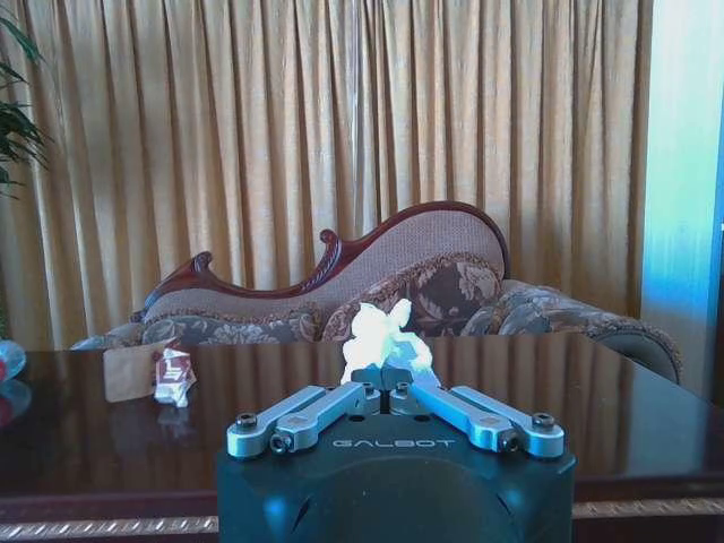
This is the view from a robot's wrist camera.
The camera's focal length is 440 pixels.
How much further from the lens than the carton located at (128, 371) is the spot at pixel (593, 31)?
Estimated 1.8 m.
What depth does the camera see the spot at pixel (127, 128) at?
2.4 m, roughly.
Report the depth value at the spot at pixel (22, 164).
About 2.4 m from the camera.
How much extra distance from the camera does the spot at pixel (231, 210) have compared with the spot at pixel (289, 335)?
About 0.7 m further away.
How far back from the lens is the spot at pixel (96, 525)?
It's roughly 0.4 m from the lens.
Say the depth of the spot at pixel (376, 214).
Looks like 2.5 m.
How long would a straight line from the carton located at (128, 371) to the spot at pixel (289, 335) be?
Roughly 1.2 m in a straight line.
